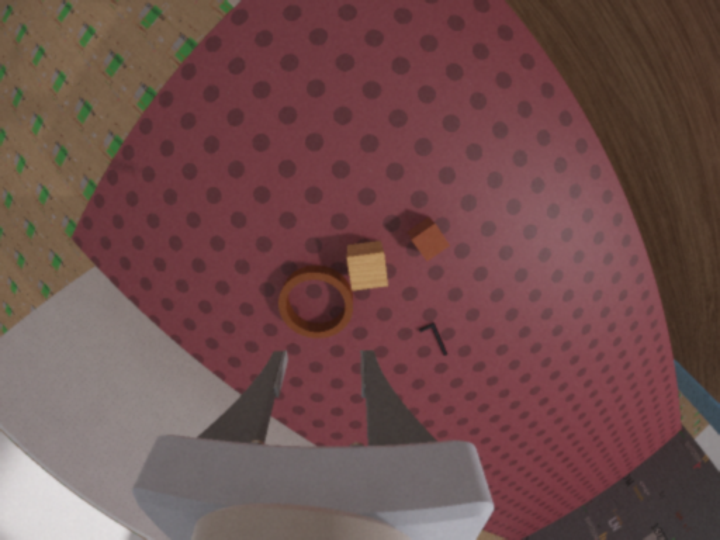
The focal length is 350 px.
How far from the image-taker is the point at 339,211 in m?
0.414

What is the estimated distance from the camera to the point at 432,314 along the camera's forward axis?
47.2 centimetres

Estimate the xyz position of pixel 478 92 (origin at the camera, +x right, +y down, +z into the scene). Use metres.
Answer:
(0.141, -0.210, 0.359)

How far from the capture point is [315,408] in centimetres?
53.7

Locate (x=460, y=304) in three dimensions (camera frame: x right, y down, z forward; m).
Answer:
(0.139, 0.048, 0.468)

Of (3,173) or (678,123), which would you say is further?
(3,173)

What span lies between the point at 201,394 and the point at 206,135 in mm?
566

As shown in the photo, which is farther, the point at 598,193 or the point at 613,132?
the point at 613,132

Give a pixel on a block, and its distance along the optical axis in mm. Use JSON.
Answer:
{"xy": [428, 238], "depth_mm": 395}

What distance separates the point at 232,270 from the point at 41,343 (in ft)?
1.371

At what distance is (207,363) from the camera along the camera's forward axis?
500 millimetres

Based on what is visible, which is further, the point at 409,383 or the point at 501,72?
the point at 409,383

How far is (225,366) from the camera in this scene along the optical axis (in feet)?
1.646

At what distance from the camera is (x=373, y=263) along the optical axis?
0.396 meters

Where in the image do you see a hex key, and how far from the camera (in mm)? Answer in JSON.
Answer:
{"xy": [436, 335], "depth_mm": 479}

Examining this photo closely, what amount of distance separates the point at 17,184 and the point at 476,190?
2.165 m

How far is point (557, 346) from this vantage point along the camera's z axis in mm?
506

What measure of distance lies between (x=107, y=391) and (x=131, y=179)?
39.4cm

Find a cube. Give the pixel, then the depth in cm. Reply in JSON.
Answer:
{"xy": [366, 265], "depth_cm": 39.6}

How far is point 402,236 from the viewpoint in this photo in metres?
0.428
